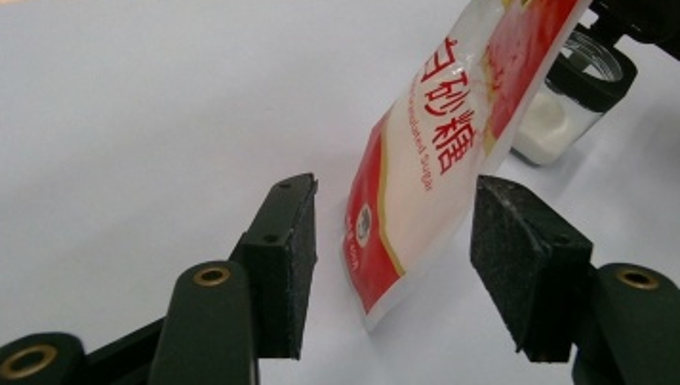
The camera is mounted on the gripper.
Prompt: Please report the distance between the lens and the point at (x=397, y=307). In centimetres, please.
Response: 22.8 cm

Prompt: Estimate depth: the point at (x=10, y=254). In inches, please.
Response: 7.7 in

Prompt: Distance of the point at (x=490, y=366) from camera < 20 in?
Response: yes

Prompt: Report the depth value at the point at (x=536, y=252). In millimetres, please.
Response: 75 mm

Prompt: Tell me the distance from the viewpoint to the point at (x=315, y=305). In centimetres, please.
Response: 21.6 cm

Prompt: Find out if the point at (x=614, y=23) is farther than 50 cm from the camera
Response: no

